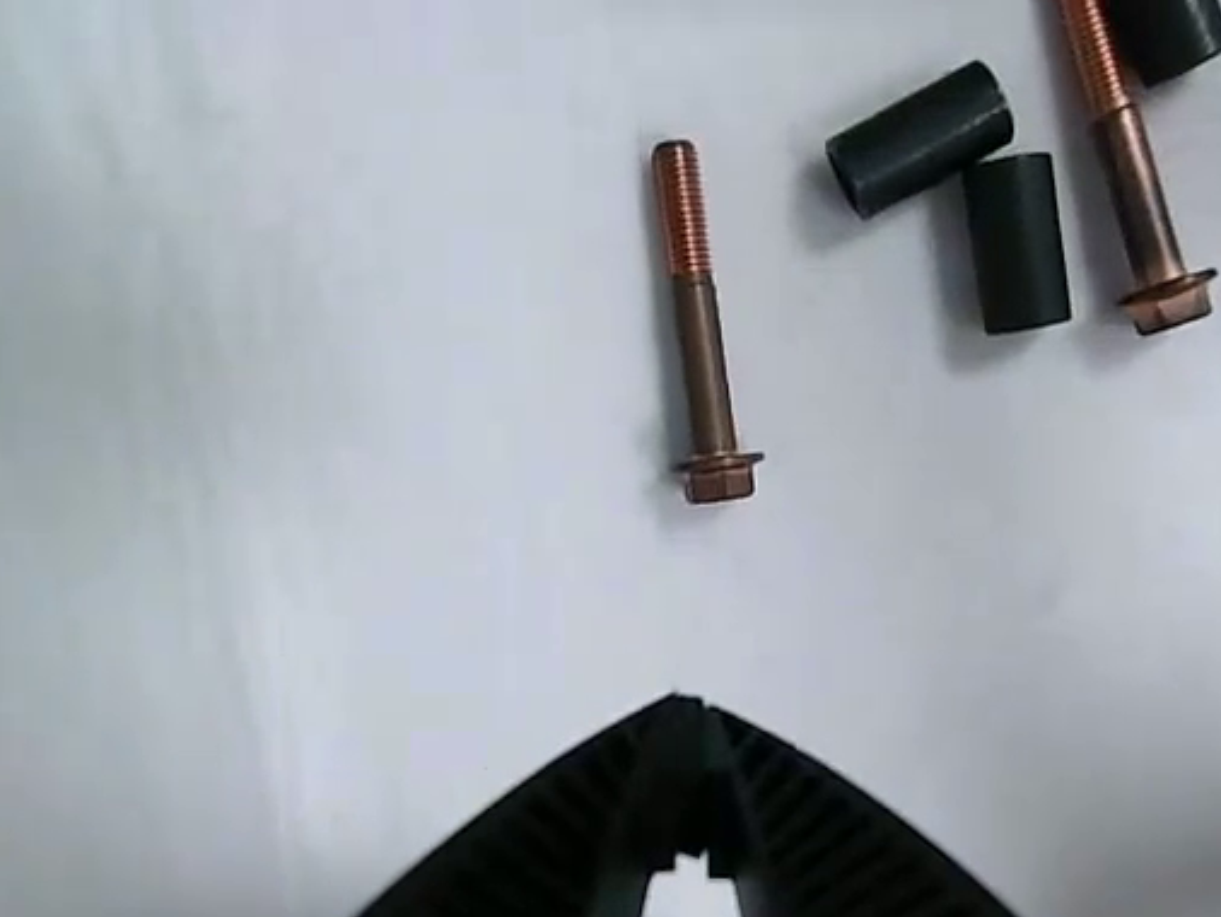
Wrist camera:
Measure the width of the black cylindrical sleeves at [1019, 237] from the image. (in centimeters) 1.7 cm
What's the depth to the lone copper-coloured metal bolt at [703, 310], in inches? 9.0 in
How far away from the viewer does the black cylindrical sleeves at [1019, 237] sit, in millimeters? 220 mm
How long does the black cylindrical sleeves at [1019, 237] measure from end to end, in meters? 0.034 m
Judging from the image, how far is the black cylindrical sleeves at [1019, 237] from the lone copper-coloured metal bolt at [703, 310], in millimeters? 66 mm
